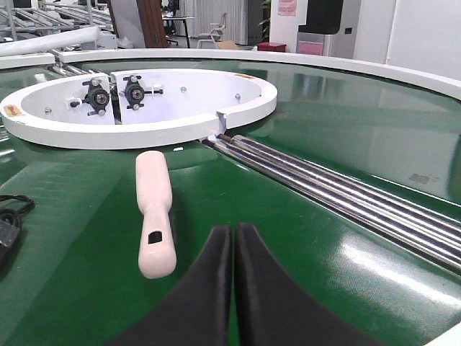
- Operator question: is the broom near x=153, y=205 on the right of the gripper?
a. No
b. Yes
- a
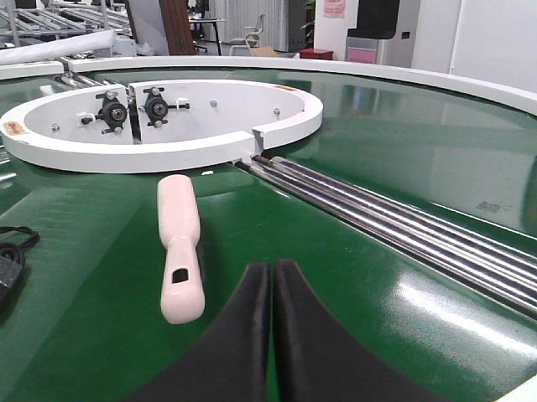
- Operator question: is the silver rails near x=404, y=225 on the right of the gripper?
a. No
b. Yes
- b
